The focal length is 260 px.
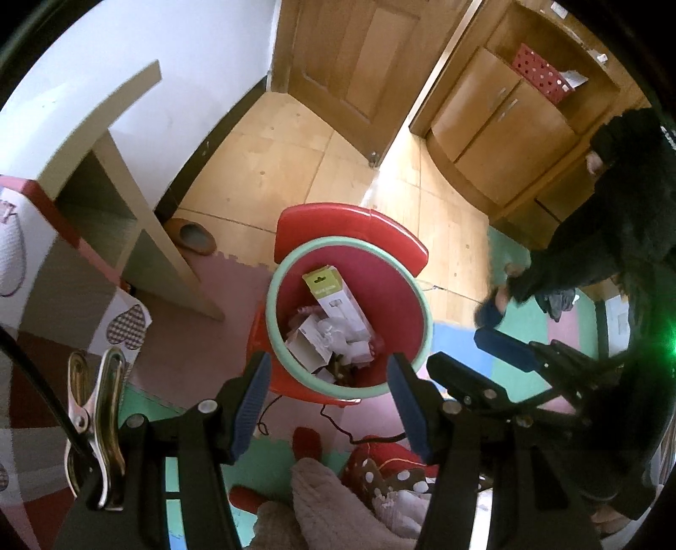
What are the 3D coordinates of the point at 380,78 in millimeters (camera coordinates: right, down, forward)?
(218, -850, 778)

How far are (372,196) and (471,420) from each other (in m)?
1.11

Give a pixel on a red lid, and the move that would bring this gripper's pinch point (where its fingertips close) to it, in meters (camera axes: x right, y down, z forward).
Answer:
[351,224], offset (0.043, -0.145, 0.304)

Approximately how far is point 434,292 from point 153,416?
114.4 centimetres

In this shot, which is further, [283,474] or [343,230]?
[283,474]

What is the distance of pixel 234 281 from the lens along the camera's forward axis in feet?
2.76

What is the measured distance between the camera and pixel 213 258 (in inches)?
33.42

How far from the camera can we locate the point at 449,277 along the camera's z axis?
3.383 feet

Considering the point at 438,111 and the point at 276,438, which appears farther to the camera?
the point at 438,111

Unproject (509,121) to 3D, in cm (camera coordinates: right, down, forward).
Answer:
(77.4, -71.0, 71.5)

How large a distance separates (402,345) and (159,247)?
1.379ft

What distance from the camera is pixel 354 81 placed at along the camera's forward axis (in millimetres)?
870

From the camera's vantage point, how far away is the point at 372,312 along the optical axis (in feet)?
1.74

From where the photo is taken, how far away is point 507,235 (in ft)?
3.98

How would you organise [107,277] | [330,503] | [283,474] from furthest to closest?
1. [283,474]
2. [330,503]
3. [107,277]

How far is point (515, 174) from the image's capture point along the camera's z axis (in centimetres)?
88.6

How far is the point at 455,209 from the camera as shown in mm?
1170

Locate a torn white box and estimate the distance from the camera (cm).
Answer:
(306, 347), 39.7 cm
